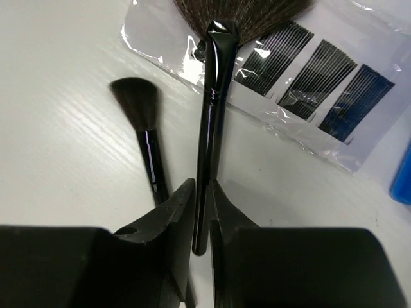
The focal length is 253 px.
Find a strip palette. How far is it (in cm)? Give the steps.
Location: (308, 64)
Opposite edges: (296, 114), (340, 50)
Apparent size = √((340 − 296)² + (114 − 50)²) = 78 px
Actual size ≈ 4.4 cm
Distance from the camera = focal length × actual size ÷ apparent size = 253 × 4.4 ÷ 78 = 14.3 cm
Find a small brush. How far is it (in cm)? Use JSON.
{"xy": [146, 135], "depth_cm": 15.6}
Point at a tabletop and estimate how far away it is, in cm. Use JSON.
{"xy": [64, 128], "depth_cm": 16.4}
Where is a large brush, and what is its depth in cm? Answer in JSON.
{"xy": [210, 115], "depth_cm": 14.9}
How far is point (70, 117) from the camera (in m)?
0.162
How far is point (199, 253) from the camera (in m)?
0.174
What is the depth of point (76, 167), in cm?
17.1
